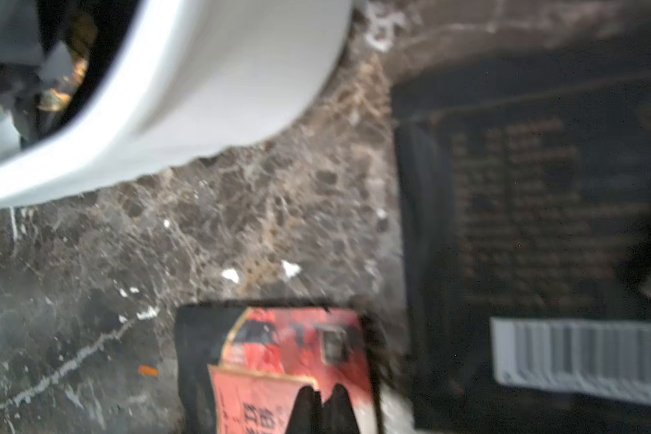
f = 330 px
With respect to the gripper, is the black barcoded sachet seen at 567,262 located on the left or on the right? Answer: right
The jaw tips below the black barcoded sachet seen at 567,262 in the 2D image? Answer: yes
